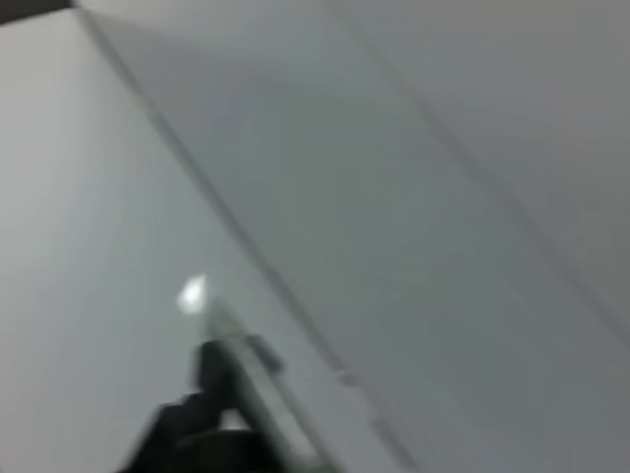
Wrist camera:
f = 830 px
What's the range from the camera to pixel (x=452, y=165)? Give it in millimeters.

736 millimeters, roughly.

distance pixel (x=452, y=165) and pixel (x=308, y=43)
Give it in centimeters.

I get 20.8 centimeters.

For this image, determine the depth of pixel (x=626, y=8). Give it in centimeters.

The depth is 55.8 centimeters.

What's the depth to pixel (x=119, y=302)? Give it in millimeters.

1016 millimeters.

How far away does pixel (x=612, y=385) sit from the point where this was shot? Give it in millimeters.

Roughly 684 millimeters.

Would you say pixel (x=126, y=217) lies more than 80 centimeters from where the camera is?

yes

